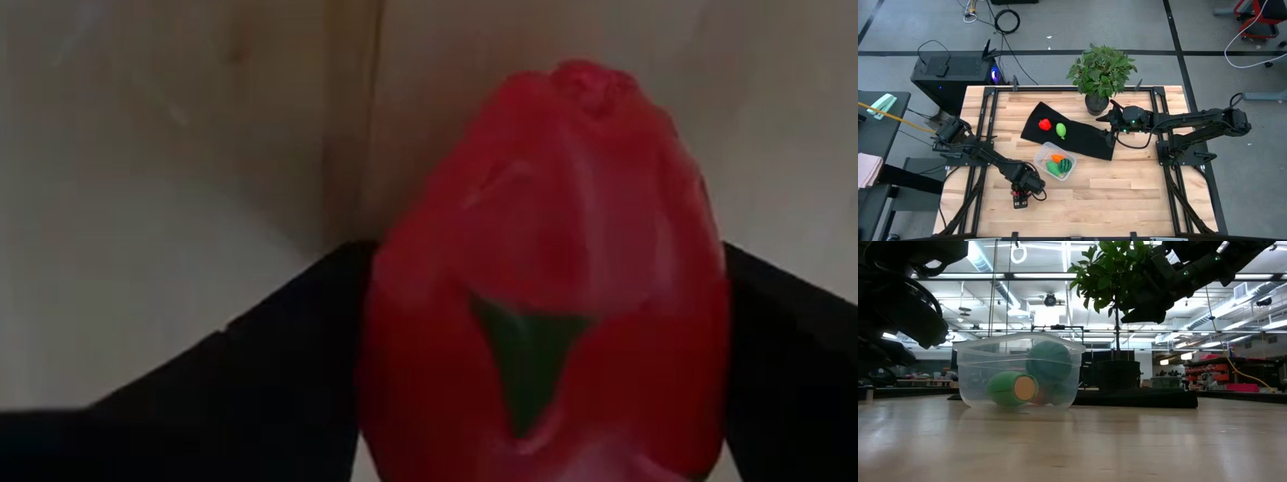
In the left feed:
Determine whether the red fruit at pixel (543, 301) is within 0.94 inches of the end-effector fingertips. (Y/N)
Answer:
N.
